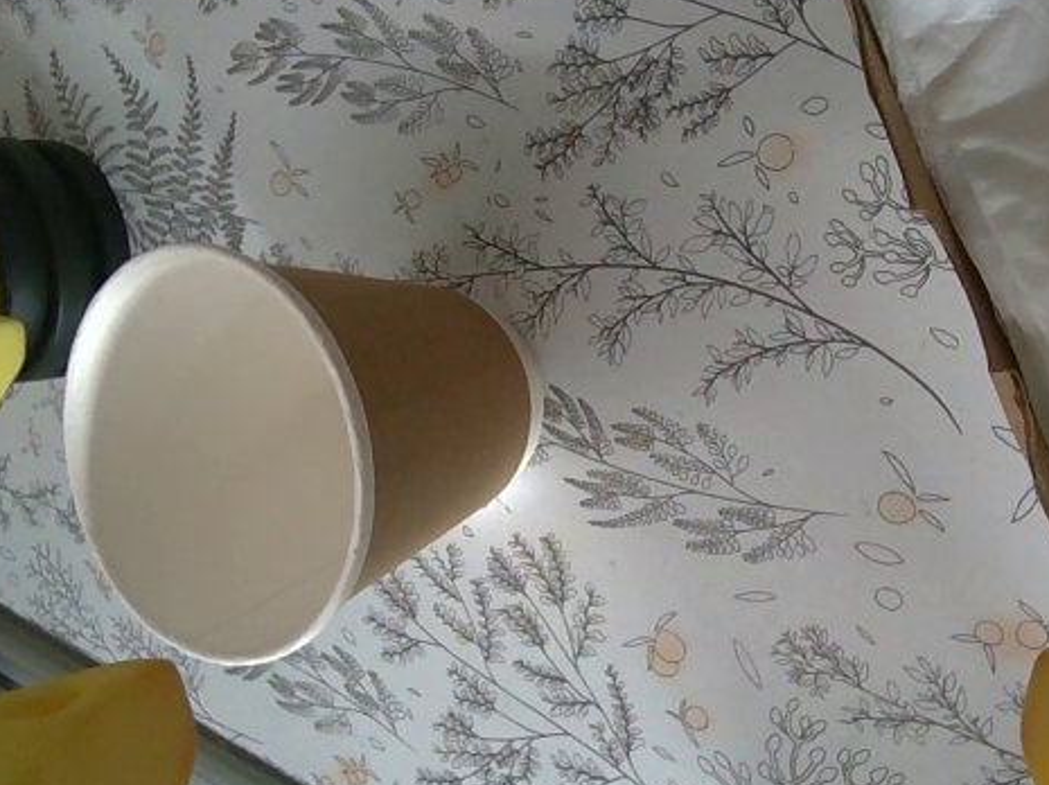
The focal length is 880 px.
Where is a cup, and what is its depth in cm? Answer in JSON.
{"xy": [283, 429], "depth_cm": 21.2}
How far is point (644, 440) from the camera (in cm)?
23.7
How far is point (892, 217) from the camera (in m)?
0.204
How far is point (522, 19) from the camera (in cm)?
23.8
